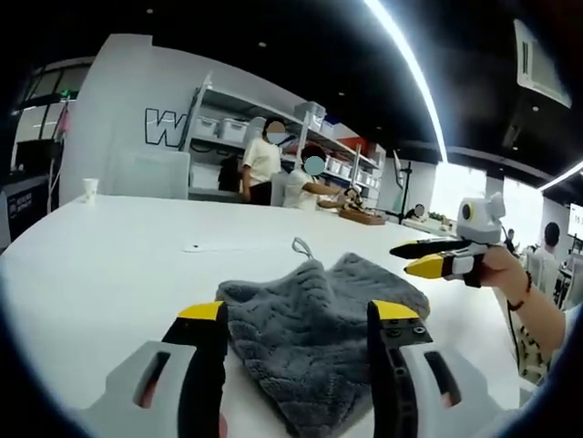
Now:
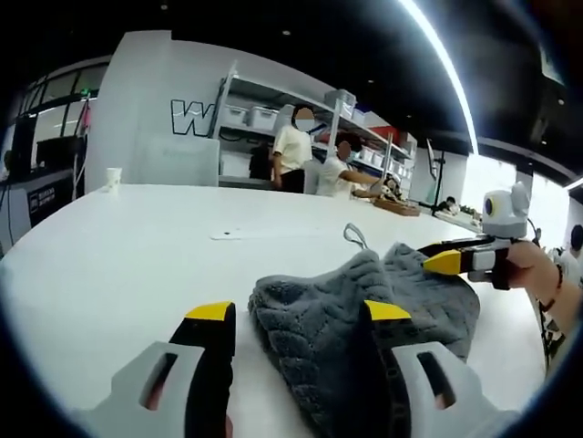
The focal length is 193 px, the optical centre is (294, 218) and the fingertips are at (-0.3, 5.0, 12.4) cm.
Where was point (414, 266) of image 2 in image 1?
[361, 273]
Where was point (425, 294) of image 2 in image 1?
[368, 296]
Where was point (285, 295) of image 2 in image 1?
[239, 295]
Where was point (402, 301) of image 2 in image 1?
[343, 302]
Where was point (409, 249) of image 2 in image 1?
[358, 258]
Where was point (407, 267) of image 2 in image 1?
[354, 274]
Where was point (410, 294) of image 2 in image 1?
[352, 296]
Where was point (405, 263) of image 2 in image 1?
[353, 270]
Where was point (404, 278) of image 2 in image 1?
[351, 283]
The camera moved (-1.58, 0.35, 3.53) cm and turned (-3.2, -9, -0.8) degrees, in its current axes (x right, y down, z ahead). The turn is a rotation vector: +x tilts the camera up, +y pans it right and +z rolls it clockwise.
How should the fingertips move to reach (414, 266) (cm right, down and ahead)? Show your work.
Match in image 1: (361, 273)
Lens distortion: too large to triangulate
Depth ≈ 19.5 cm
Right of the camera ≈ 14.4 cm
Down from the camera ≈ 5.8 cm
From the fingertips = (right, down, depth) - fingertips = (14.4, 5.8, 19.5) - (-0.3, 5.0, 12.4) = (14.7, 0.8, 7.1) cm
If I closed now, would that point be between the fingertips? no
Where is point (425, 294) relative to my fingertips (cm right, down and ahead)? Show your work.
Match in image 1: (368, 296)
Lens distortion: too large to triangulate
Depth ≈ 13.7 cm
Right of the camera ≈ 12.1 cm
Down from the camera ≈ 6.9 cm
From the fingertips = (right, down, depth) - fingertips = (12.1, 6.9, 13.7) - (-0.3, 5.0, 12.4) = (12.4, 1.9, 1.3) cm
If I closed now, would that point be between the fingertips? no
